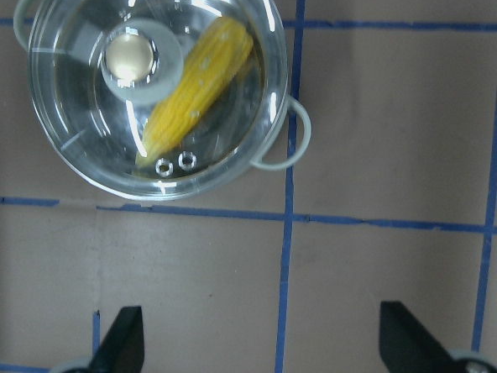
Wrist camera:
Operator: to point at the yellow corn cob seen at (222, 49) how must the gripper move in left right and up down
Answer in meters. Digits only. Positive means left and down.
Robot: (+0.021, -0.152)
Operator: The lid seen at (158, 76) is on the left or the right of the end effector?
Robot: left
Operator: Vertical misalignment, gripper frame, to the lid seen at (158, 76): how much and which way (meters)? Digits only. Count down as positive.
Robot: -0.115
